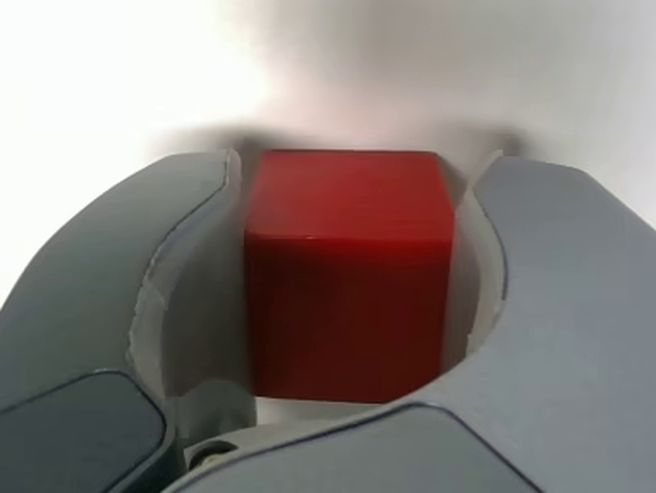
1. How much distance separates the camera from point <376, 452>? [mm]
Close to 62 mm.
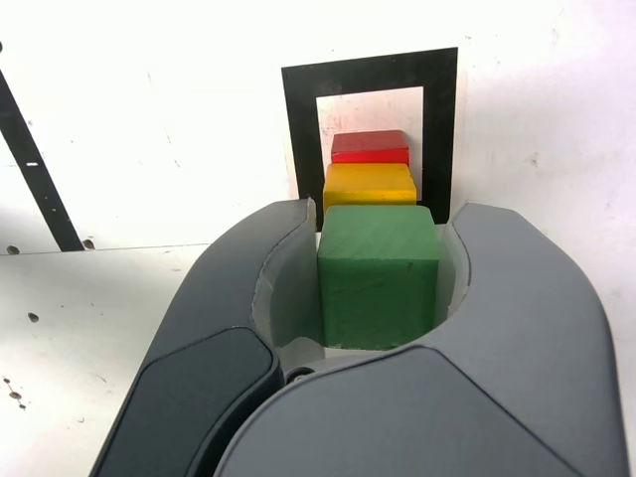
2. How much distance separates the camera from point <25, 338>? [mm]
Close to 342 mm.
